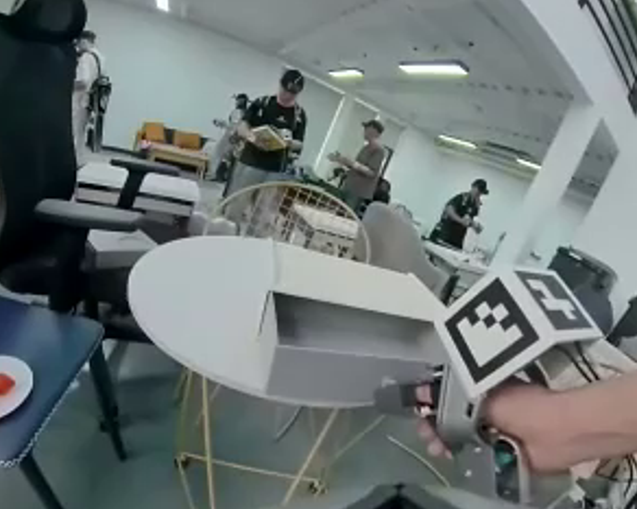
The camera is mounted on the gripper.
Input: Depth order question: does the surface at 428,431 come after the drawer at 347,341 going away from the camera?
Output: no
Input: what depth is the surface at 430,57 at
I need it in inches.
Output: about 154.2 in
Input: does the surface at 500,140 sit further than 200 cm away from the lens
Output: yes
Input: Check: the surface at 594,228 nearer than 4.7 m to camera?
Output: yes
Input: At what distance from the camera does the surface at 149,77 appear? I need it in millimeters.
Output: about 5321 mm
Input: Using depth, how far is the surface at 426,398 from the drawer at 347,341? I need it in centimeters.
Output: about 19.8 cm
